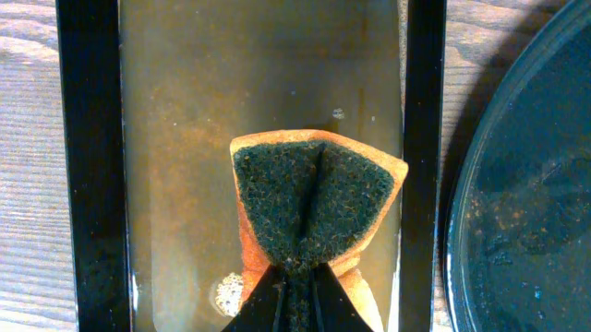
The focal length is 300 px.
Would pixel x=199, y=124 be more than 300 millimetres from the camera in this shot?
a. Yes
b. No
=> b.
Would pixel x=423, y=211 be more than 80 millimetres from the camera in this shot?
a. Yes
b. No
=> a.
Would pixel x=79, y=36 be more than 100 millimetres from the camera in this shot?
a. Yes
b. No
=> a.
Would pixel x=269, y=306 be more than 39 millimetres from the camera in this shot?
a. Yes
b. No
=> a.
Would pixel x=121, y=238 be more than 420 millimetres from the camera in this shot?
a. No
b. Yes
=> a.
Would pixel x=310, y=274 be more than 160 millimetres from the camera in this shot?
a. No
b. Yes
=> a.
